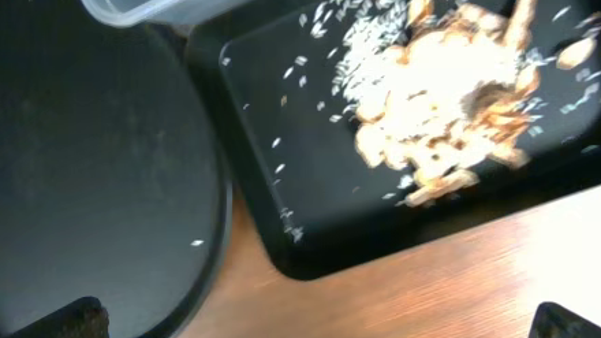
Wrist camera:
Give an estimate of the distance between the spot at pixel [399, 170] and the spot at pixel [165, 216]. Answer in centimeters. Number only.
18.8

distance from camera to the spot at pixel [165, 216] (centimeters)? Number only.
36.1

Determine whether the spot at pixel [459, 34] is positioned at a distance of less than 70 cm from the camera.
yep

